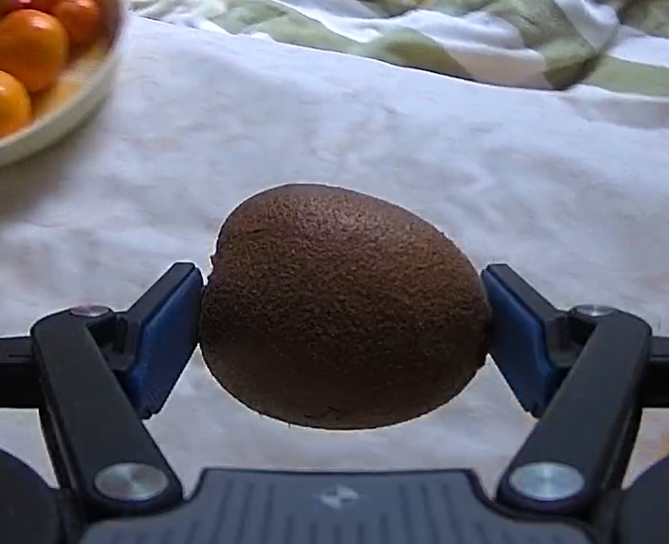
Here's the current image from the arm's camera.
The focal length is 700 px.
Query: In this picture, how far from the camera is the surface at (x=330, y=103)?
Result: about 391mm
Query: The surface at (x=237, y=28) is how far from the camera?
Result: about 724mm
Query: I'd like to know which is nearer the camera: the surface at (x=98, y=21) or the surface at (x=13, y=323).
Result: the surface at (x=13, y=323)
Query: The surface at (x=240, y=268) is less than 200mm from camera, true?
Result: yes
